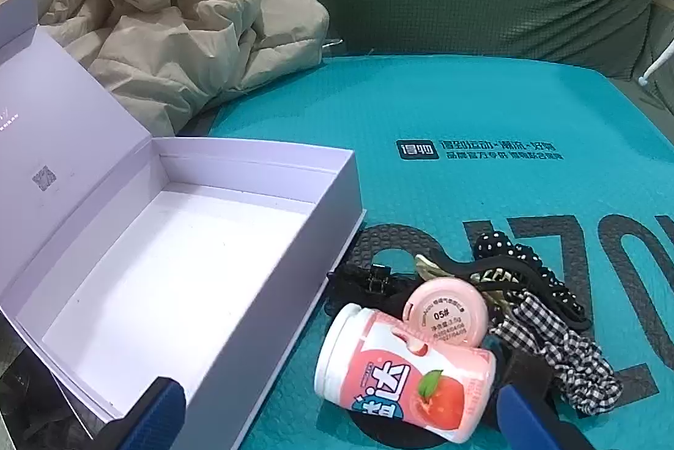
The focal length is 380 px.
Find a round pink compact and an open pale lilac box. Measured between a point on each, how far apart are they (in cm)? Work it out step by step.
Round pink compact: at (445, 315), depth ~ 20.5 cm
Open pale lilac box: at (184, 267), depth ~ 28.0 cm
Difference across the image ~ 18.5 cm
Depth difference = 28.0 - 20.5 = 7.5 cm
Total distance = sqrt(difference across the image**2 + depth difference**2) = sqrt(18.5**2 + 7.5**2) = 20.0 cm
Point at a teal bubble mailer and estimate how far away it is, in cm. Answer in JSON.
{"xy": [477, 194], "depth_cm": 31.7}
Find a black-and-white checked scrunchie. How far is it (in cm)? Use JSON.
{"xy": [563, 353], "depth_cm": 18.5}
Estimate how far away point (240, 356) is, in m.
0.178
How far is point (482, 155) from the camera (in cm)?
35.5
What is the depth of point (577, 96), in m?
0.442
